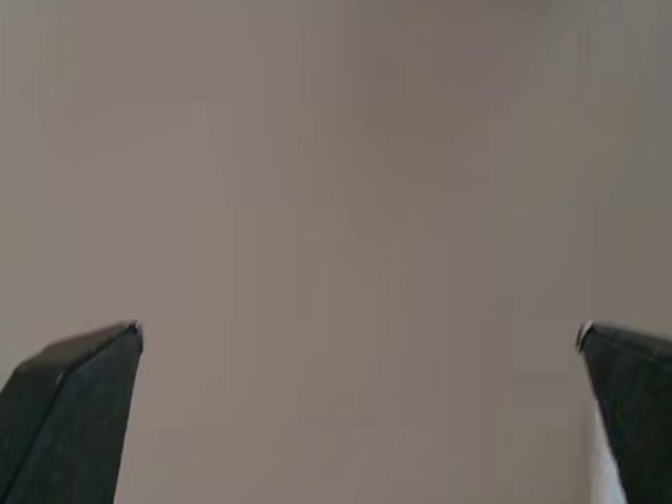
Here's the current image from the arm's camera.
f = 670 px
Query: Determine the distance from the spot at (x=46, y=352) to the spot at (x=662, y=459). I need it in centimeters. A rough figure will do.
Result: ~8 cm
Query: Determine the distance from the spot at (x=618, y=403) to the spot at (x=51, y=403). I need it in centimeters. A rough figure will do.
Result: ~8 cm
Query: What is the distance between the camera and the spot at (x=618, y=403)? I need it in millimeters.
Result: Depth: 95 mm.
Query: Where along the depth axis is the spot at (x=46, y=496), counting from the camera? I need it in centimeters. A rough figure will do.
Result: I'd say 6 cm.
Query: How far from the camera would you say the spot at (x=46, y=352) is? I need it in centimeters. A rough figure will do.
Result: The depth is 8 cm.
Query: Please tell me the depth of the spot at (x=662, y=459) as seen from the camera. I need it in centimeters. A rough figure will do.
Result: Somewhere near 8 cm.
